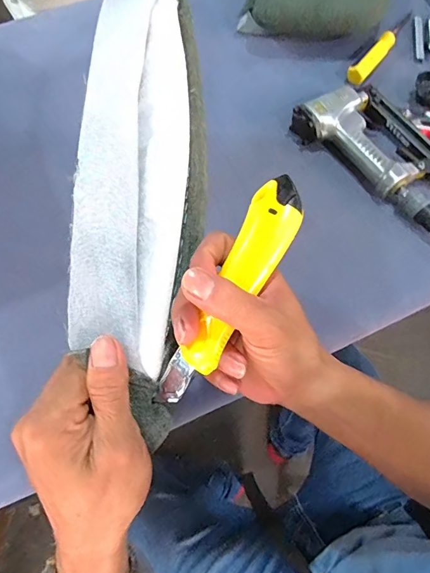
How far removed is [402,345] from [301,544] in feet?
2.639

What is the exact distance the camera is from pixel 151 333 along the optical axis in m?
0.257

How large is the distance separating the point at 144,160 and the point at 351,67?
44.4cm

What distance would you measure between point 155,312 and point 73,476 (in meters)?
0.103

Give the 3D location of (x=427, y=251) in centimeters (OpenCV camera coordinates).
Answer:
(25.8, -4.3, 47.5)

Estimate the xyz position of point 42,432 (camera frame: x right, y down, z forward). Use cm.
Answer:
(-9.0, 7.7, 21.4)

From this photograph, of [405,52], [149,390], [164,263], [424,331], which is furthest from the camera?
[424,331]

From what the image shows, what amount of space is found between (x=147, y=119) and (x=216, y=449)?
53.5 cm

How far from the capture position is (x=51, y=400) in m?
0.227

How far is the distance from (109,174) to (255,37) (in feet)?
1.743

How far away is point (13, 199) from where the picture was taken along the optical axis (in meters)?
0.530

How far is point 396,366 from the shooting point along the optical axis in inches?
45.50

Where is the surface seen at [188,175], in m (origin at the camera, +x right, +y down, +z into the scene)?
(-0.021, -0.089, 0.318)

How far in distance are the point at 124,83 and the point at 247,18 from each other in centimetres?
45.7

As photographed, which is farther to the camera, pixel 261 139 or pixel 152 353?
pixel 261 139

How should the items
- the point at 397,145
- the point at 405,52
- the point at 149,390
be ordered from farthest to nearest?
the point at 405,52
the point at 397,145
the point at 149,390

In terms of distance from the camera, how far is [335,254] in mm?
482

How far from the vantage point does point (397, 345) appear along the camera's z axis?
1164 mm

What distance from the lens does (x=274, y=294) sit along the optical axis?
0.260 m

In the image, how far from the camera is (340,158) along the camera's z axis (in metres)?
0.529

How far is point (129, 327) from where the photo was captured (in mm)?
253

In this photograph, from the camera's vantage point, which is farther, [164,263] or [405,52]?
[405,52]
